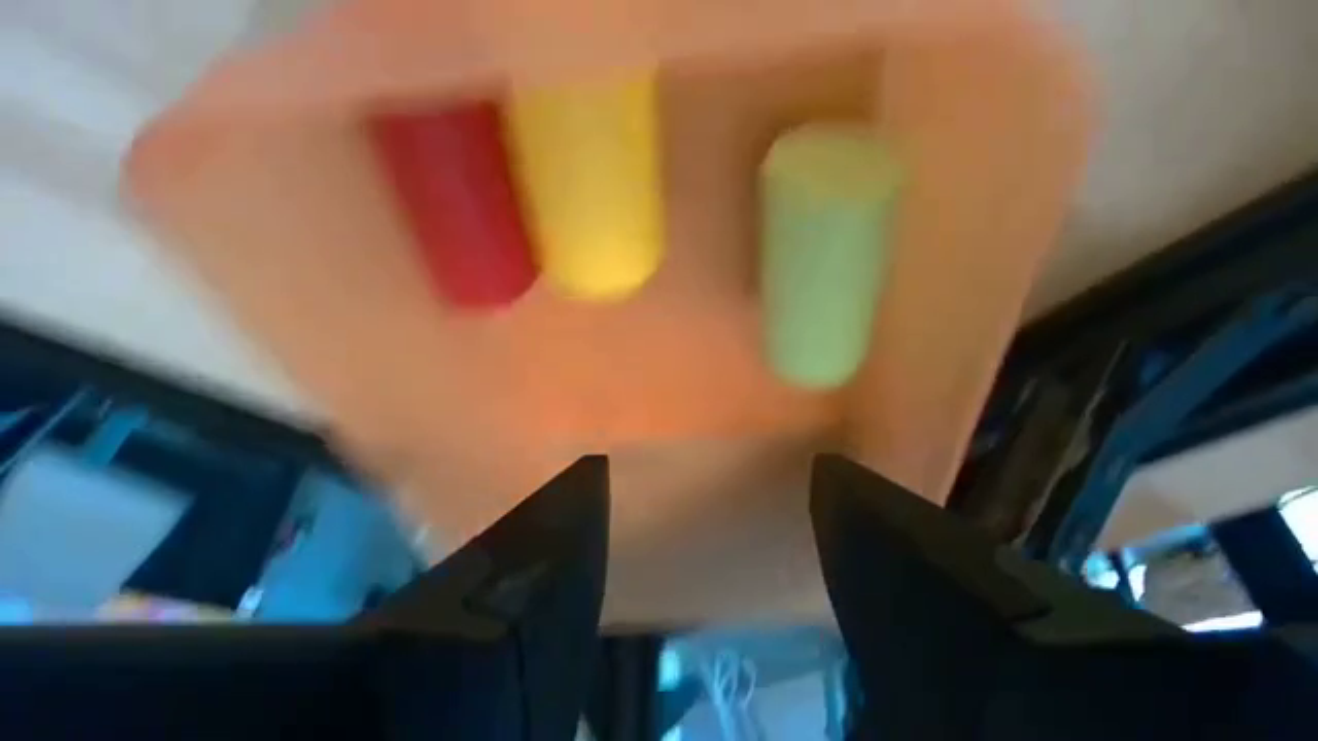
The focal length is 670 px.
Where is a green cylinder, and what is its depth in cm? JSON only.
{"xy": [826, 167], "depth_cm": 13.3}
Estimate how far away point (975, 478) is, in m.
0.19
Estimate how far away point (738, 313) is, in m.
0.19
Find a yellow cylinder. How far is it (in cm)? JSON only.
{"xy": [583, 126], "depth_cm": 11.9}
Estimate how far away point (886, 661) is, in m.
0.09
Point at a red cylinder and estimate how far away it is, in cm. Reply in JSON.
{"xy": [441, 151], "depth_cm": 12.2}
